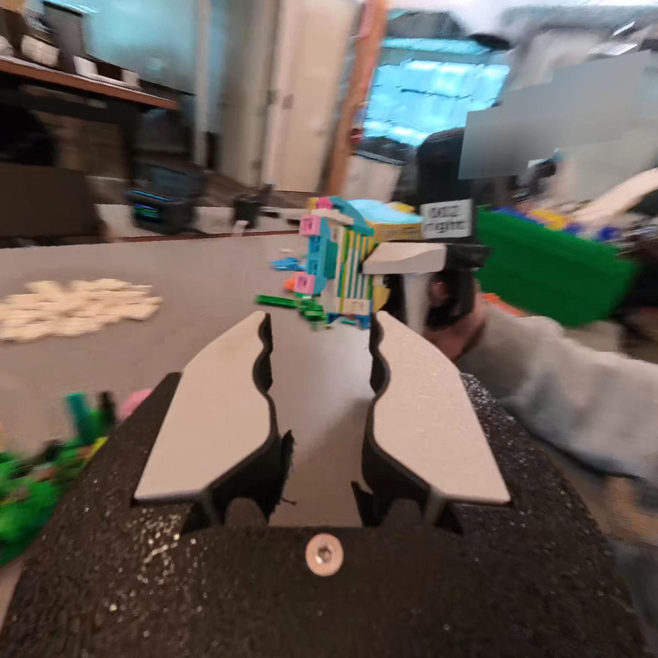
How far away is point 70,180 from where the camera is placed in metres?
0.46

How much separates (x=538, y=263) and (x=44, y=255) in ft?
2.37

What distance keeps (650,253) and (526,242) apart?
2.57m

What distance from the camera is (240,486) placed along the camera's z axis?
0.215ft

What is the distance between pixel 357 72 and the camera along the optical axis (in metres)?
3.24

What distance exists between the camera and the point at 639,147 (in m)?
4.43

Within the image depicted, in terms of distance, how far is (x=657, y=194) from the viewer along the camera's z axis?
3220 millimetres

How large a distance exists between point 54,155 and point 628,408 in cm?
191.8

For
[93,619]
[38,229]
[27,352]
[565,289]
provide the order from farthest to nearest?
1. [565,289]
2. [38,229]
3. [27,352]
4. [93,619]

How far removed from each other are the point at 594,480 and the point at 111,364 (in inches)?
15.94

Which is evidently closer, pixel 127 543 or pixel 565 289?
pixel 127 543

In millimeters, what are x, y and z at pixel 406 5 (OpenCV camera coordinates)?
(938, -3979, 4025)

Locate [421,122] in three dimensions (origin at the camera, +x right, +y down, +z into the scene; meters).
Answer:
(1.441, -3.246, 5.101)

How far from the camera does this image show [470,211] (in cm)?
26.0

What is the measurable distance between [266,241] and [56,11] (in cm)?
238.1

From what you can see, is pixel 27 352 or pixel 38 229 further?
pixel 38 229

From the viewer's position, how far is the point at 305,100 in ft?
14.46

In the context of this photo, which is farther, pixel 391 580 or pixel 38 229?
pixel 38 229

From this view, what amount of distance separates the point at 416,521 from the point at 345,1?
5.84 meters

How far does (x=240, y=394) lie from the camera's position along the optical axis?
8.4 centimetres

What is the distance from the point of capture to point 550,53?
4763mm

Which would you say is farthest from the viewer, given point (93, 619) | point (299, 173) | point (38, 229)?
point (299, 173)

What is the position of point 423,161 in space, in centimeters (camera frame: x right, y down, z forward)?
(7.5, -13.4, 25.9)
